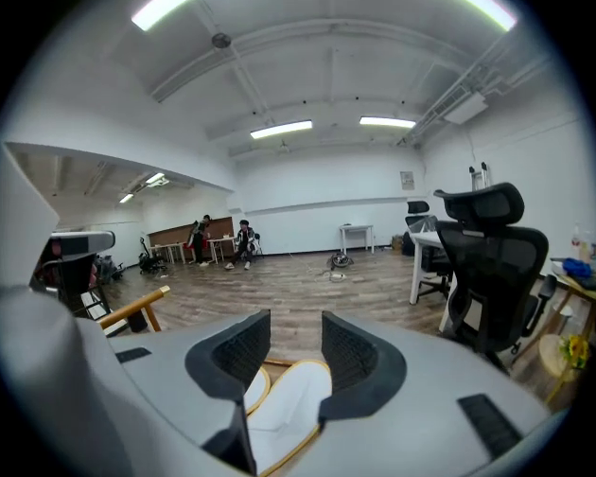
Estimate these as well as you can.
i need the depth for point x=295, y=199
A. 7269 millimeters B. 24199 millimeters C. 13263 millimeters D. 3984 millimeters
D
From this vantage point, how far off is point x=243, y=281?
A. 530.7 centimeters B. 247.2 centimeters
B
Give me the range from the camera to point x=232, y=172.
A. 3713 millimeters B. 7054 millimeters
A
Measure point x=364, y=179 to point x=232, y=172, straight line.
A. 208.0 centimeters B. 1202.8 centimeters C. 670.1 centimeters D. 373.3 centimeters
D
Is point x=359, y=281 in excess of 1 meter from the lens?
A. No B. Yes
B
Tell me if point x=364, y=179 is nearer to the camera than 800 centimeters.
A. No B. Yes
B
